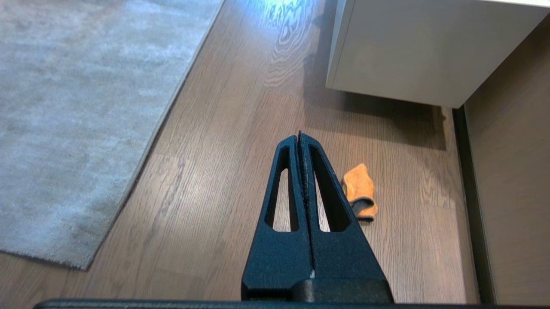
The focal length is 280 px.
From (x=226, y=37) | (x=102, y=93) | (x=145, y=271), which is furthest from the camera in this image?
(x=226, y=37)

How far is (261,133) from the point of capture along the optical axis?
2.844 feet

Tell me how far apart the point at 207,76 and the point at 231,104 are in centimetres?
15.7

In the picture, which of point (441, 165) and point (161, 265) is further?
point (441, 165)

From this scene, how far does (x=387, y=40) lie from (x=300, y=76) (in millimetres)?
389

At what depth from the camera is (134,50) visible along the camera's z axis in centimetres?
102.8

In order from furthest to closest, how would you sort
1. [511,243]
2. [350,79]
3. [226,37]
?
[226,37] → [350,79] → [511,243]

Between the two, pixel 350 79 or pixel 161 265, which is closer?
pixel 161 265

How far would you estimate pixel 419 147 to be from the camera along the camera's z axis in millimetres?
851

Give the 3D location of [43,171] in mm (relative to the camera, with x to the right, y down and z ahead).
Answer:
(-657, 55, 777)

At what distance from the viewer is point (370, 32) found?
2.082ft

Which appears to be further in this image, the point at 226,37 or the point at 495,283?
the point at 226,37

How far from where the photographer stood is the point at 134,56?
1010 mm

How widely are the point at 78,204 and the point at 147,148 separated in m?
0.23

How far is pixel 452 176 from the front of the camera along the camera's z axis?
0.80m

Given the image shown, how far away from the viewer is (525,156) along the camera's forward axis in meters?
0.57

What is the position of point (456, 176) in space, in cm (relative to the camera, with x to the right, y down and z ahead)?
(53.2, 7.2, 79.6)

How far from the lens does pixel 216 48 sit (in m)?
1.05

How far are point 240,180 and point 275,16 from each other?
0.76m

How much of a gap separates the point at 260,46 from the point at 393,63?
54.4 centimetres

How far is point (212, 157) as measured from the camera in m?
0.82

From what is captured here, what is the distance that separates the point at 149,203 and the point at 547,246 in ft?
2.86

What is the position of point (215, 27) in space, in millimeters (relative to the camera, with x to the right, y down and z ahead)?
(-240, -501, 1111)
